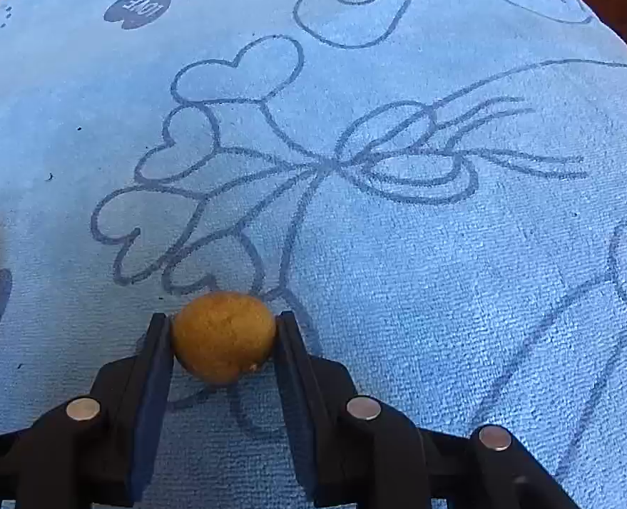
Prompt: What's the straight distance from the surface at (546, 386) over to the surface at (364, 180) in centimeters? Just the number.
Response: 10.4

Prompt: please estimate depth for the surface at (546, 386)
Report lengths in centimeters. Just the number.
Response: 12.0

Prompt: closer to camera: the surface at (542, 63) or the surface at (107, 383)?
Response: surface at (107, 383)

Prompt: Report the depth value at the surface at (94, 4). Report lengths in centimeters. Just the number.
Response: 32.2

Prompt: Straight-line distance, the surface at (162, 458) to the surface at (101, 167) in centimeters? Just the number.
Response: 14.2

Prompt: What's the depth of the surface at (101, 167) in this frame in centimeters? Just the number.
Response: 19.2

